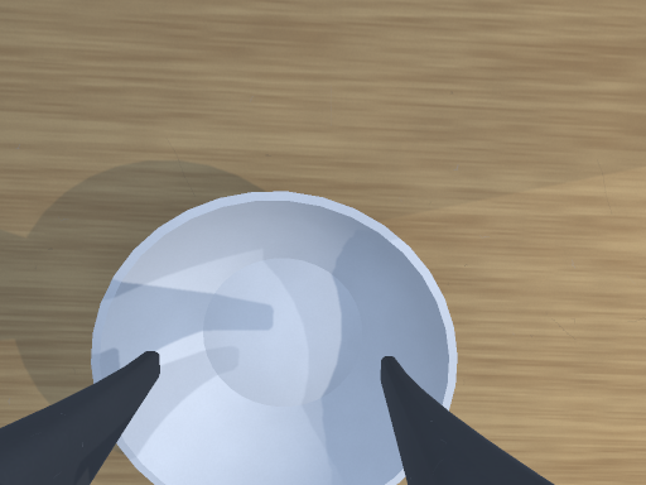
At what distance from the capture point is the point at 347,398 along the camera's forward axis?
0.577 ft

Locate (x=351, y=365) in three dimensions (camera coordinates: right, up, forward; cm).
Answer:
(1.3, -5.5, 17.7)

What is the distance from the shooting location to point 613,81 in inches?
6.28

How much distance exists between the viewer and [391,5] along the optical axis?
0.152m

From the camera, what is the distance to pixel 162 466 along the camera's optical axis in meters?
0.152

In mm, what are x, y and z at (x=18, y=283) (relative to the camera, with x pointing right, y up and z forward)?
(-130, -18, 170)

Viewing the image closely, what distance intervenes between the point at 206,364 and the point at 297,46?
137mm

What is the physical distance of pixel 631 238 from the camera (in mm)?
173

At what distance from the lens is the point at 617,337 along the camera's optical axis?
0.598ft

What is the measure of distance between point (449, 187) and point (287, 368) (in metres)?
0.105

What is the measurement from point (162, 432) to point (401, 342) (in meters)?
0.102

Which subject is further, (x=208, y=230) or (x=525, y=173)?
(x=525, y=173)

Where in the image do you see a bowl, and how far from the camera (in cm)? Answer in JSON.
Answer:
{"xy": [273, 342], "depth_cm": 17.4}

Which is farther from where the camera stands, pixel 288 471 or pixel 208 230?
pixel 288 471

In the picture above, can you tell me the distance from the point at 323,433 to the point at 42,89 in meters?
0.181

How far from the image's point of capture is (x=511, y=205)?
0.553 ft

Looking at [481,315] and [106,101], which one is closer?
[106,101]

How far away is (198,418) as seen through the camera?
0.168 metres
